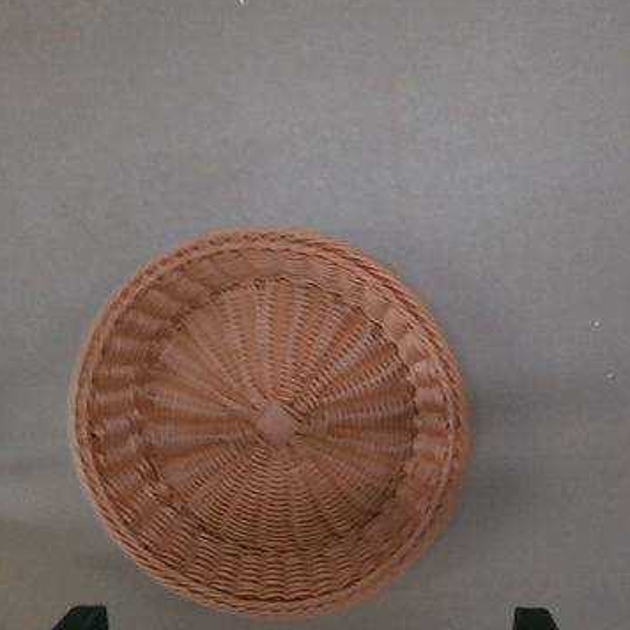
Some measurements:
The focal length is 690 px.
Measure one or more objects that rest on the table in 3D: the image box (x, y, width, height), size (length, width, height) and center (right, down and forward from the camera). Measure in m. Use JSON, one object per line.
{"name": "round wicker basket", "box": [73, 228, 396, 390], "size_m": [0.281, 0.281, 0.058], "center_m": [-0.030, 0.083, 0.525]}

